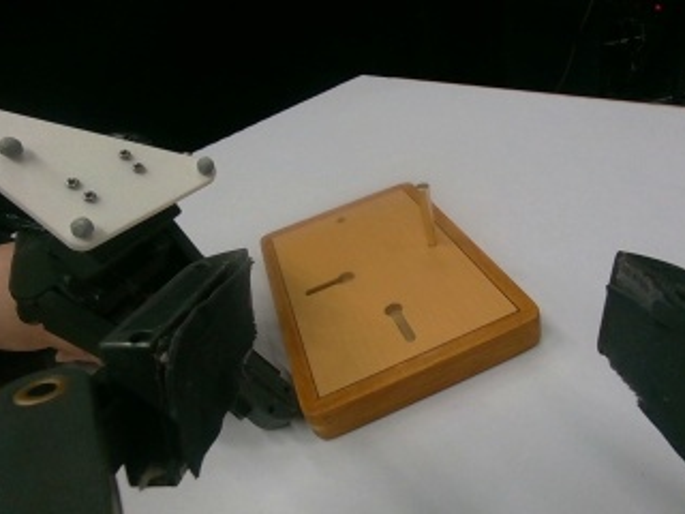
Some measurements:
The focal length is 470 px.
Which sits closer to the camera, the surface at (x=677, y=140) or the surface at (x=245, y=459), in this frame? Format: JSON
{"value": "surface at (x=245, y=459)"}
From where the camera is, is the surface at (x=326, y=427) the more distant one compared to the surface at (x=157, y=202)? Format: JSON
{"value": true}
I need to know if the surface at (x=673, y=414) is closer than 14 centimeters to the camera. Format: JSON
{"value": true}
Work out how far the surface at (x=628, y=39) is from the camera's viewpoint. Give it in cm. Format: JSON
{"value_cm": 161.4}
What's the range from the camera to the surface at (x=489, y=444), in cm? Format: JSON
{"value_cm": 19.1}
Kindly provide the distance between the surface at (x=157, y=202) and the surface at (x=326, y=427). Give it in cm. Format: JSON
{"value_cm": 11.9}
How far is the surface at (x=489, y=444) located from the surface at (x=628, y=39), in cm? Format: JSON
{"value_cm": 194.0}
